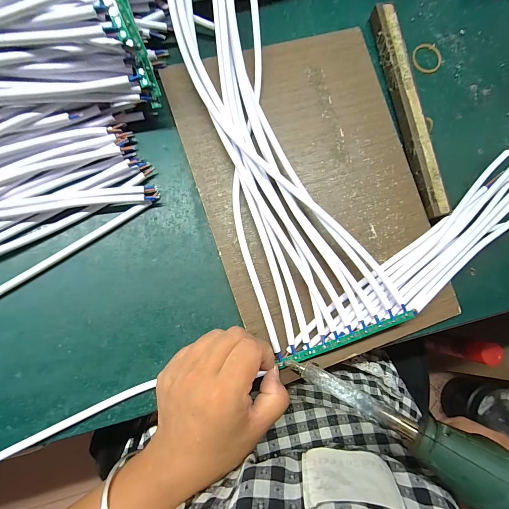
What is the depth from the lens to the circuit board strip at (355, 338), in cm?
24.3
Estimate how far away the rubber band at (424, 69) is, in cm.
29.2
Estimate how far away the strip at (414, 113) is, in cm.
27.4
